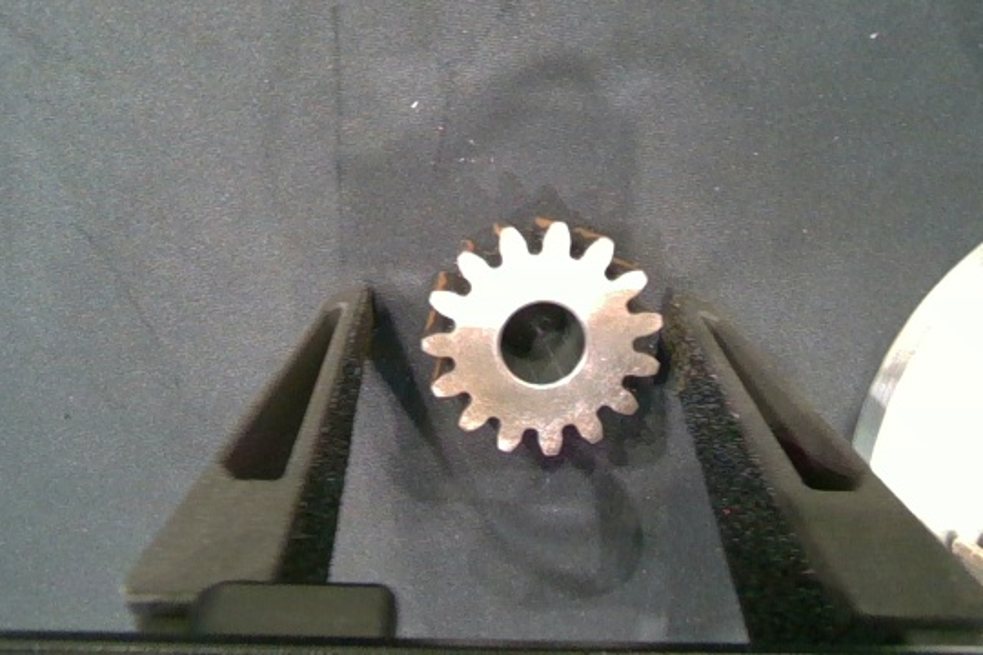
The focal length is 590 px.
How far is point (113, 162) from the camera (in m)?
0.120
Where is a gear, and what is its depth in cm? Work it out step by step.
Pixel: (537, 342)
Edge pixels: (534, 431), (551, 222)
Size in pixels = sqrt((551 - 534)**2 + (431 - 222)**2) = 210 px
Real size ~ 4.1 cm
Depth = focal length * real size / size in pixels = 590 * 4.1 / 210 = 11.5 cm
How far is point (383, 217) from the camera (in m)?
0.123
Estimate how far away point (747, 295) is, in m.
0.127
